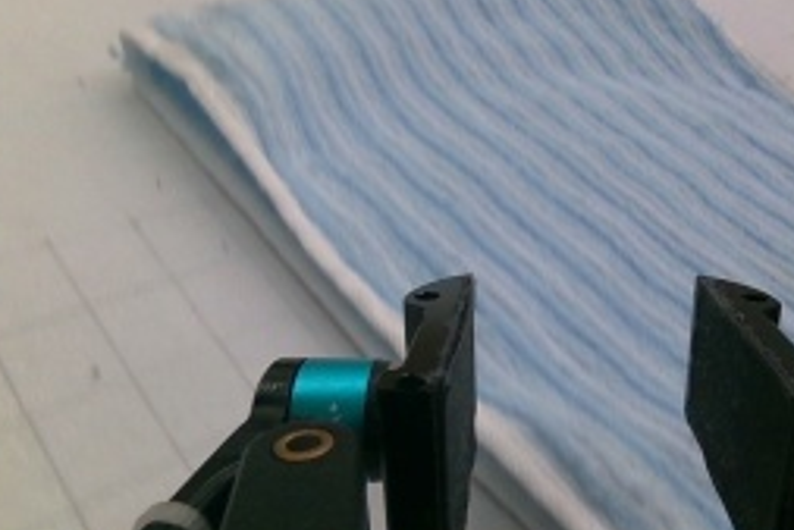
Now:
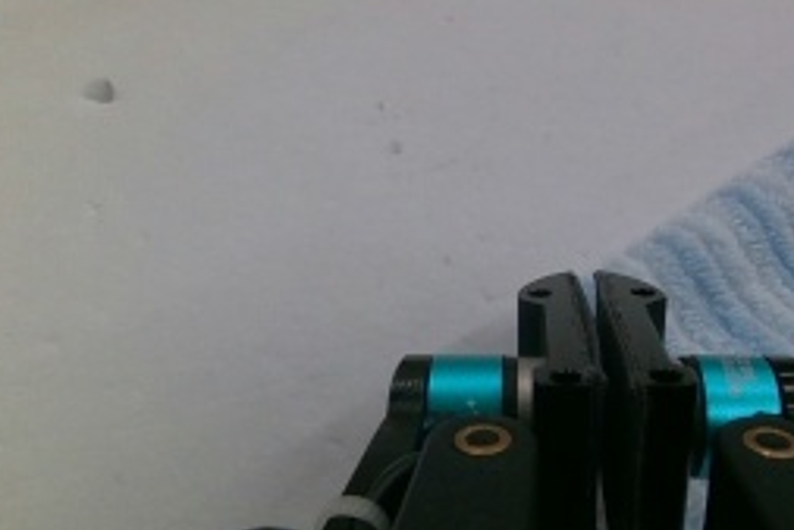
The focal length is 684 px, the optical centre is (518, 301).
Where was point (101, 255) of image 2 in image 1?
out of view
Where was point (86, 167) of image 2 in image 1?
out of view
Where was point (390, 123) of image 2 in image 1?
out of view
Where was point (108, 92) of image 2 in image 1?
out of view
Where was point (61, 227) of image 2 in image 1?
out of view
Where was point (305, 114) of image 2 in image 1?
out of view
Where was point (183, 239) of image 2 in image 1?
out of view
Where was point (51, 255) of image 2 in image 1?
out of view
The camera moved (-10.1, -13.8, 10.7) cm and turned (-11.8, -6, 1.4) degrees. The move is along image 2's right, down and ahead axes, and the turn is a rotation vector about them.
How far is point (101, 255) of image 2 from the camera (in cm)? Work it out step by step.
In image 1: out of view, so can't triangulate
Estimated depth ≈ 11.6 cm
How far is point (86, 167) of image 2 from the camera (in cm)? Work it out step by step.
In image 1: out of view, so can't triangulate
Estimated depth ≈ 12.5 cm
